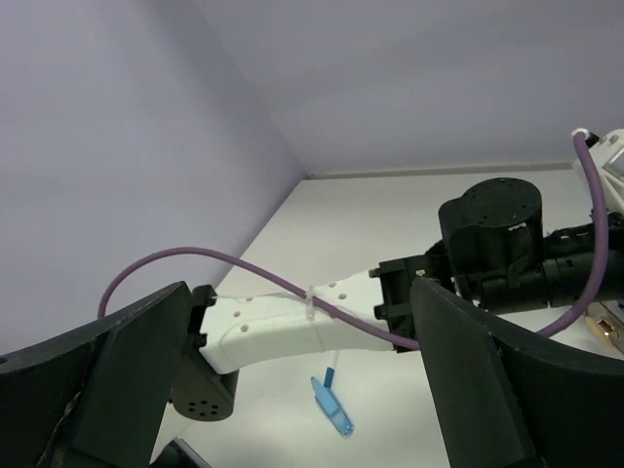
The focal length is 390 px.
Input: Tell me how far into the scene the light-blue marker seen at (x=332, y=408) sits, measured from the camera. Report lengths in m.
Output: 0.560 m.
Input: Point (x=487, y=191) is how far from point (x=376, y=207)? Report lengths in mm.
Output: 583 mm.
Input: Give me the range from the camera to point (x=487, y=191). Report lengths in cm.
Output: 28.5 cm.
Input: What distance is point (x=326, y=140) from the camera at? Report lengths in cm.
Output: 103.1 cm.
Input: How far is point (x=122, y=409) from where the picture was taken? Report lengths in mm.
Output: 96 mm.
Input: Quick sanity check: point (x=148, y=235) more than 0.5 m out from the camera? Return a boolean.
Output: True
